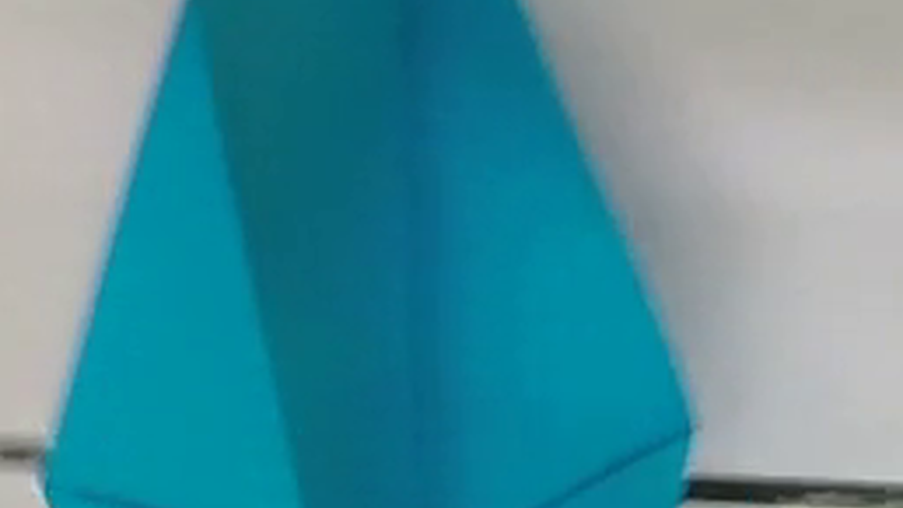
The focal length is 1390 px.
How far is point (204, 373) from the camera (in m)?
0.215
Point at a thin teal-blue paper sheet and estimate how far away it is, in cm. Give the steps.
Location: (372, 453)
Endpoints: (85, 341), (677, 500)
Size in pixels = sqrt((677 - 85)^2 + (500 - 341)^2) = 613 px
Physical size: about 9.3 cm
Distance = focal length * physical size / size in pixels = 1390 * 9.3 / 613 = 21.1 cm
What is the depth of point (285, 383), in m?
0.197
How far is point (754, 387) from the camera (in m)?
0.202
